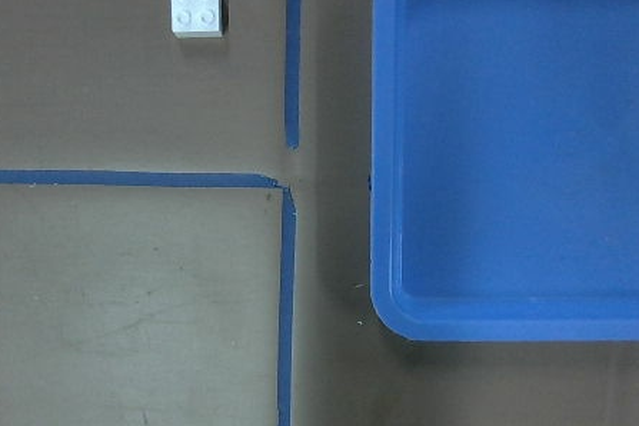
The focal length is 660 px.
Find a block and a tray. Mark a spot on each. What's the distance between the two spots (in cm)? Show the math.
Block: at (196, 9), depth ≈ 44.8 cm
Tray: at (551, 140), depth ≈ 45.8 cm
Difference across the image ≈ 26.0 cm
Depth difference = 45.8 - 44.8 = 1.0 cm
Distance = √(difference across the image² + depth difference²) = √(26.0² + 1.0²) = 26.0 cm
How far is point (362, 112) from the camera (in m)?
0.463
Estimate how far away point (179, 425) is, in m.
0.502
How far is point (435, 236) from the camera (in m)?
0.471
